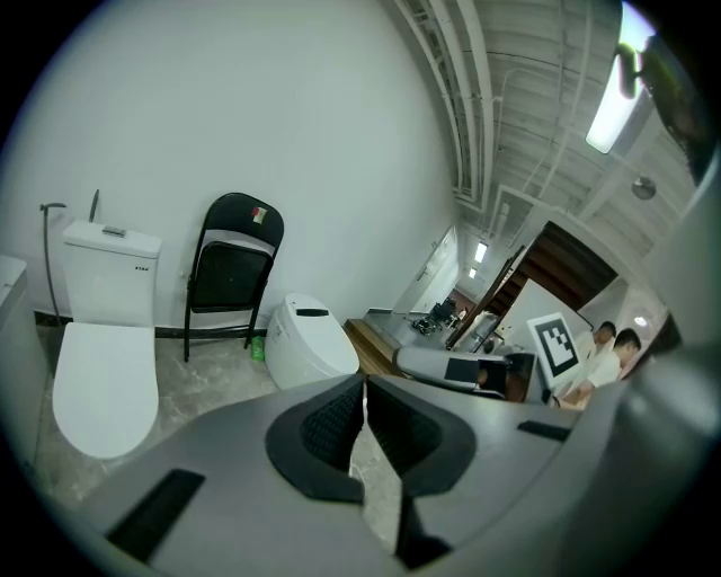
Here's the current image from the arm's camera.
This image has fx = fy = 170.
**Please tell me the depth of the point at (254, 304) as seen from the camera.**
1.03 m

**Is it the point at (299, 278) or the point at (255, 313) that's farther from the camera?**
The point at (299, 278)

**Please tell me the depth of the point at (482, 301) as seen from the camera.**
3.28 m

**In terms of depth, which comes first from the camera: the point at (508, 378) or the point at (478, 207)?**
The point at (508, 378)

